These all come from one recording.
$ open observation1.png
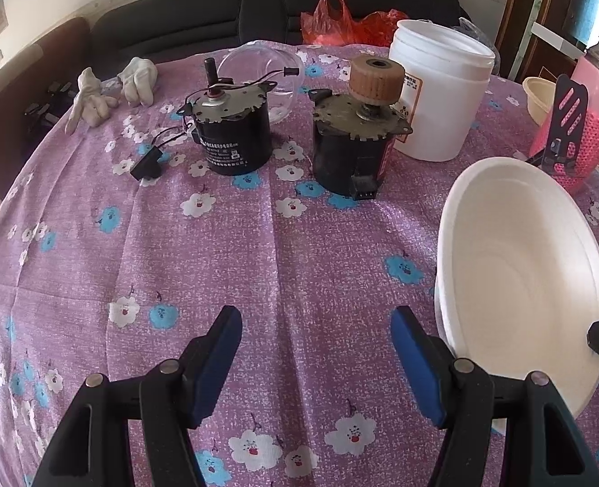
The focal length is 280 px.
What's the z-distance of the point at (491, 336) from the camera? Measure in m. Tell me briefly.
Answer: Somewhere near 0.129 metres.
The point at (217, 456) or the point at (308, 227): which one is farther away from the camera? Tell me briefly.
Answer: It's the point at (308, 227).
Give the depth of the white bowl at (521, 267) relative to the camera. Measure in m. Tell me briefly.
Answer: Its depth is about 0.144 metres.
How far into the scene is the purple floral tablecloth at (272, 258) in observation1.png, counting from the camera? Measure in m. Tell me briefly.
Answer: The purple floral tablecloth at (272, 258) in observation1.png sits about 0.169 metres away.
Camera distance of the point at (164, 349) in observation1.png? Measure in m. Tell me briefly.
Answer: Maybe 0.141 metres.
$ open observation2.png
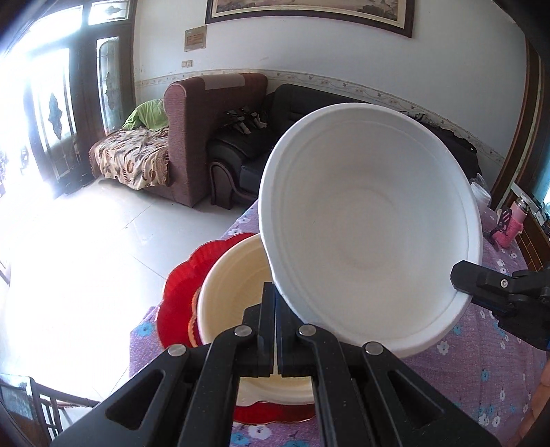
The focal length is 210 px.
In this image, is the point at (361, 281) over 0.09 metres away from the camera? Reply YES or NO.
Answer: YES
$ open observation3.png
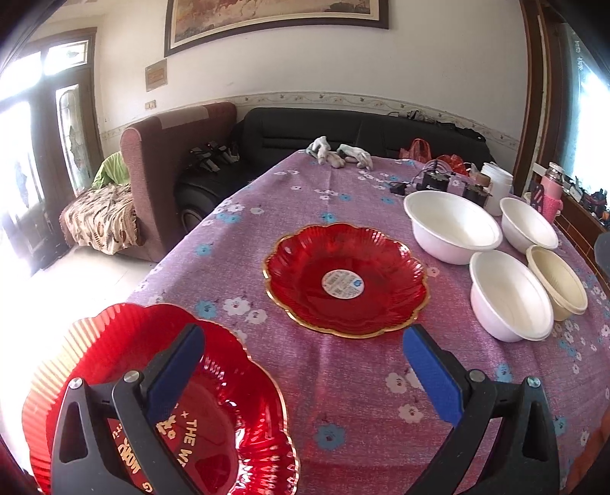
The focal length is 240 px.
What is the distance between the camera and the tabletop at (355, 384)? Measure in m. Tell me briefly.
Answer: Roughly 0.156 metres from the viewpoint.
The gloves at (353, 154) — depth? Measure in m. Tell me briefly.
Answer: Maybe 0.587 metres.
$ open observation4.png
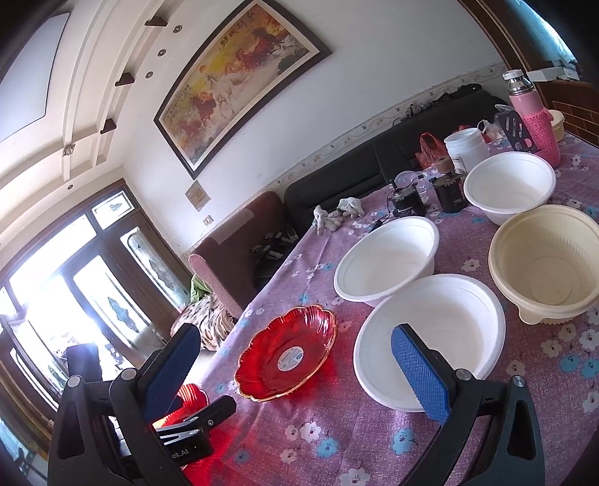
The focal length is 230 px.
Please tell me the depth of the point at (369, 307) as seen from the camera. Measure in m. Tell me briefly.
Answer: 0.293 metres or so.
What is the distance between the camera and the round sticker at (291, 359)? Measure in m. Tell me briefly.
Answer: It's 0.301 metres away.
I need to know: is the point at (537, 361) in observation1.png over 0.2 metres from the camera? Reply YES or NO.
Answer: NO
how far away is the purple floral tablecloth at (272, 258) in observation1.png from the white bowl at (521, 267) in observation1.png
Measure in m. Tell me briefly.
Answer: I'd say 0.168 metres.
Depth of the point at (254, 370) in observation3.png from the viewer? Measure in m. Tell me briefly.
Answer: Close to 0.131 metres.
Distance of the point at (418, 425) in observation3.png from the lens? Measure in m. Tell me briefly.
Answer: 0.122 metres or so.
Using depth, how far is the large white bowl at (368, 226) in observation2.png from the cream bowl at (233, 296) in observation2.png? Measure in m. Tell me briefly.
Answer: Close to 0.115 metres.
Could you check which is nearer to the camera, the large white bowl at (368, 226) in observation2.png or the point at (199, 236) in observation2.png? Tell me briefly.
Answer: Should be the large white bowl at (368, 226) in observation2.png.
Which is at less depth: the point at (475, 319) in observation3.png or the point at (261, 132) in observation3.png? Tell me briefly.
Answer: Pretty sure it's the point at (475, 319) in observation3.png.
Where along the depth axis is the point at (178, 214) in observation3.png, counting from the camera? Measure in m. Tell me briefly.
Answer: Close to 1.273 metres.
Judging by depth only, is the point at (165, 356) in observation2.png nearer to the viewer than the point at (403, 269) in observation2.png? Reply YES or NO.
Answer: YES
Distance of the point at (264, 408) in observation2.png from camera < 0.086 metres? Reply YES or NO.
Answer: NO
